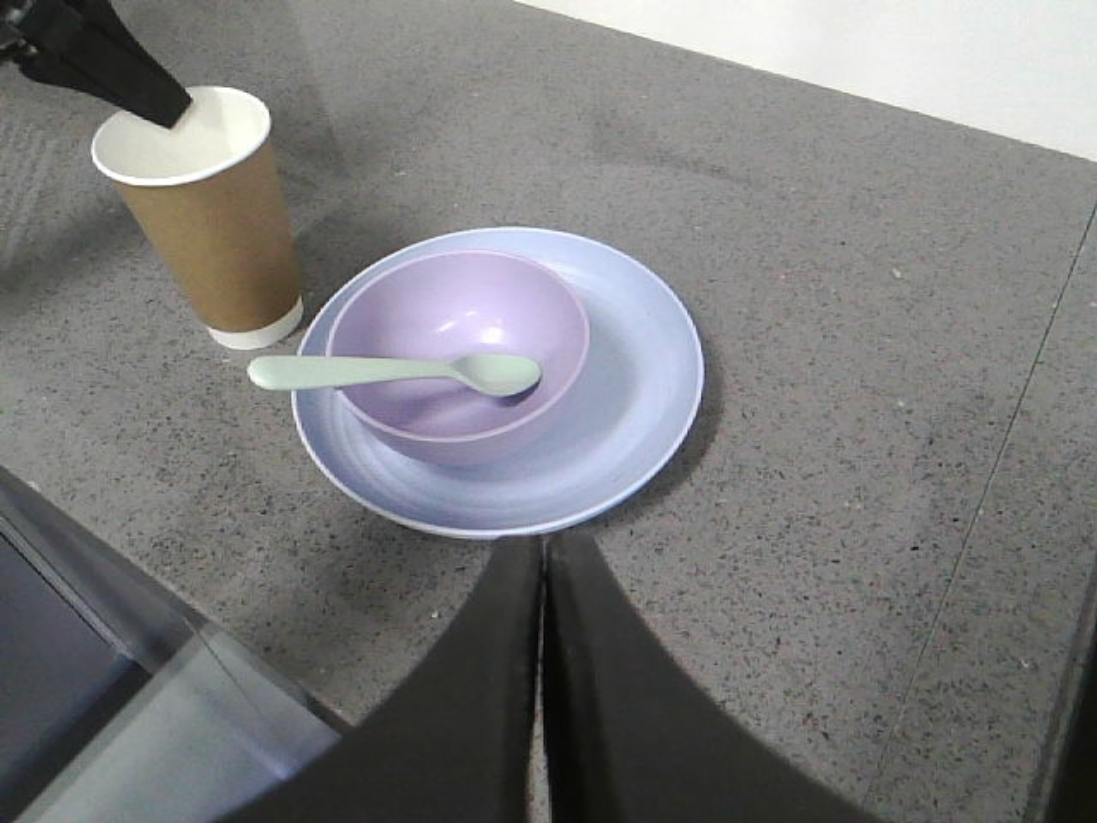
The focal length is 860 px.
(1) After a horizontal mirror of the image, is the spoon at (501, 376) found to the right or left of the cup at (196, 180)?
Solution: left
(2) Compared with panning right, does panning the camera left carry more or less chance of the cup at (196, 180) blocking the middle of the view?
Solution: more
